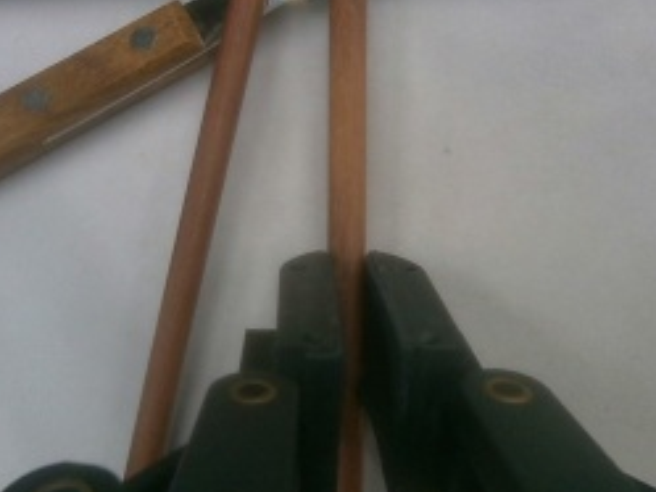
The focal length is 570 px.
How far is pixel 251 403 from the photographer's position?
64 mm

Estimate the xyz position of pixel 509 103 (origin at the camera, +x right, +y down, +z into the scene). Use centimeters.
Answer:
(3.7, -2.9, 12.1)

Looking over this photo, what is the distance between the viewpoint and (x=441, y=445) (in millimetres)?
72

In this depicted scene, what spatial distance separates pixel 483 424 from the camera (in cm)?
6.2

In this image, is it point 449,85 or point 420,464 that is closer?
point 420,464

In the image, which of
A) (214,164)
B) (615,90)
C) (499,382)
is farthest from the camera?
(615,90)

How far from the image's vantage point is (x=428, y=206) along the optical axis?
0.385 ft

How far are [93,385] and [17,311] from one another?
2.5 cm

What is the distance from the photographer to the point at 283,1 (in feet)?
0.417

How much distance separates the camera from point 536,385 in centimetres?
7.0

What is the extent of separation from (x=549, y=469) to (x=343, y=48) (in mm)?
73

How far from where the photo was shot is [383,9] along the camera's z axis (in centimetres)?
12.9

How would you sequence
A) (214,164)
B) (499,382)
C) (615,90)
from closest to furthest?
(499,382) → (214,164) → (615,90)

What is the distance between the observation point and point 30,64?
13.4cm

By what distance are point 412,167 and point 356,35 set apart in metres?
0.031

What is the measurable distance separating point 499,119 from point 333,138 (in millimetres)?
37

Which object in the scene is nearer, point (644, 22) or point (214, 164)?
point (214, 164)

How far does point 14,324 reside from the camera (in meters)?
0.119

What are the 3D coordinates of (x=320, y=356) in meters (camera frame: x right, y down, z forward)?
(-0.001, 0.013, 0.069)

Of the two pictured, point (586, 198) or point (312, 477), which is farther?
point (586, 198)

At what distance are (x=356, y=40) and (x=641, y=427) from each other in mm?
85

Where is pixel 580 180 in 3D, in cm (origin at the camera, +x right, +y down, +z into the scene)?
(5.0, -1.3, 11.6)

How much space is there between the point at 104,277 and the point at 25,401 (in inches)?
1.19
